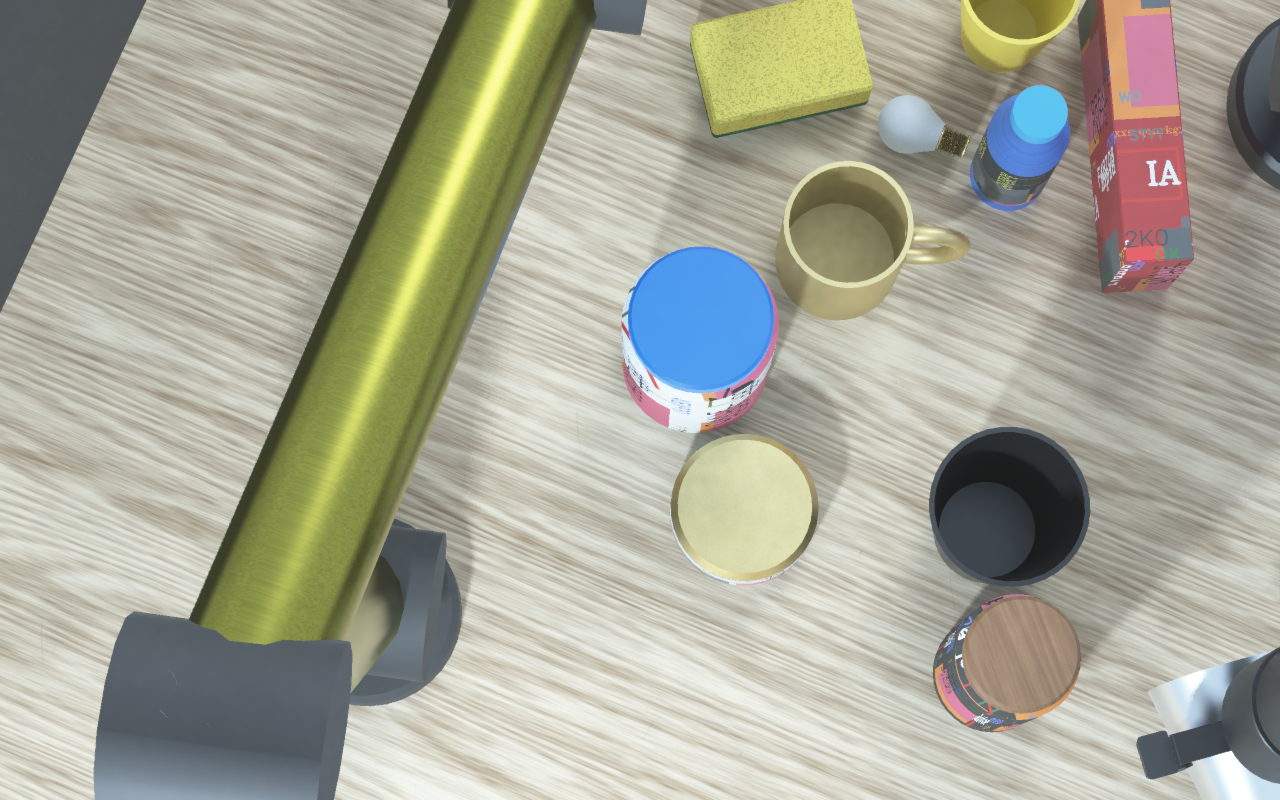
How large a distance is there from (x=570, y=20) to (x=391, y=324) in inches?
6.96

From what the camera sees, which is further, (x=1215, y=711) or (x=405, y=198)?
(x=1215, y=711)

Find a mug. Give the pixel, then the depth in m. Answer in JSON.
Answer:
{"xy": [852, 240], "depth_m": 1.807}

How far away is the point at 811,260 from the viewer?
180.5 cm

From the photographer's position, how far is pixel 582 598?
1776mm

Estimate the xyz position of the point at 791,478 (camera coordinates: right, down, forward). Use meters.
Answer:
(0.087, 0.045, 1.753)

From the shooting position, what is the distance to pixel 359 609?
1481 millimetres

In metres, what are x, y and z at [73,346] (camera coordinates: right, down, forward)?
(-0.333, -0.031, 1.799)

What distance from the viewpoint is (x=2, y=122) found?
5.428ft

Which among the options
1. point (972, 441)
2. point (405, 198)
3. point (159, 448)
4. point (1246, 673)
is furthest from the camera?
point (159, 448)

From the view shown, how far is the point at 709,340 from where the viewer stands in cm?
165.9

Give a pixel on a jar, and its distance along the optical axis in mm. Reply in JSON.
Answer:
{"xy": [698, 339], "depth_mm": 1659}

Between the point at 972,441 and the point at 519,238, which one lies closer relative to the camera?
the point at 972,441

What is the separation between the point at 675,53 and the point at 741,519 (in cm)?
29.0

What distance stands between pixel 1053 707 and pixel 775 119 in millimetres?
398

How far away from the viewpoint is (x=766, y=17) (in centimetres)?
179.6

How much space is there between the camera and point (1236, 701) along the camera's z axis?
156.2cm

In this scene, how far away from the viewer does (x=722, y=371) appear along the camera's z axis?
1.656 meters

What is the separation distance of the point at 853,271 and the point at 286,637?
0.657 meters
